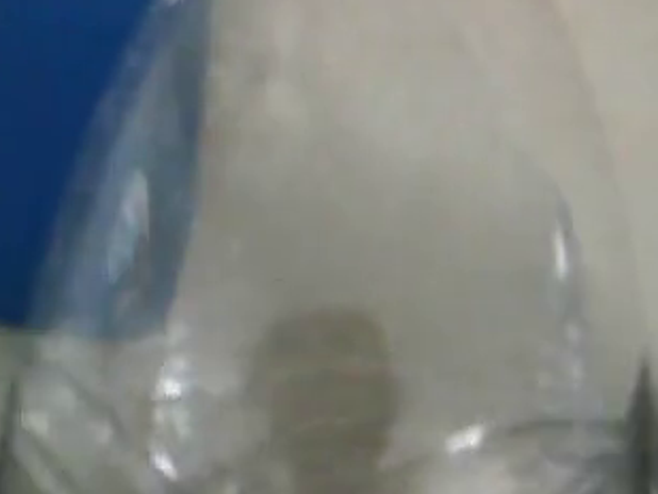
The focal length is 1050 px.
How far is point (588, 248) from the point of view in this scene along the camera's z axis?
0.13 m

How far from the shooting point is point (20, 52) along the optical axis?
0.471 ft

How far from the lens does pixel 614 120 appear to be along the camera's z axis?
0.432ft

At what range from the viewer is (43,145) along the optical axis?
143 mm

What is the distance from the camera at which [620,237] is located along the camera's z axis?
0.13 meters

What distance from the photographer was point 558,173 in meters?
0.13
